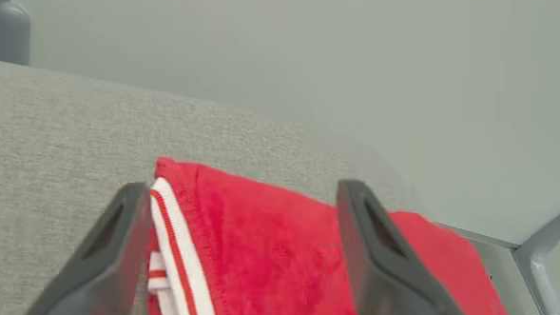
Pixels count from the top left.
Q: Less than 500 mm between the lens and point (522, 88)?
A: no
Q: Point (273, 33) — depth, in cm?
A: Point (273, 33) sits about 62.4 cm away.
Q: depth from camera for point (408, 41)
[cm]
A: Its depth is about 64.8 cm.
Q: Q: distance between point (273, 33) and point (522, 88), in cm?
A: approx 37.9 cm
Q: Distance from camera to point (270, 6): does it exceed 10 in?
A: yes
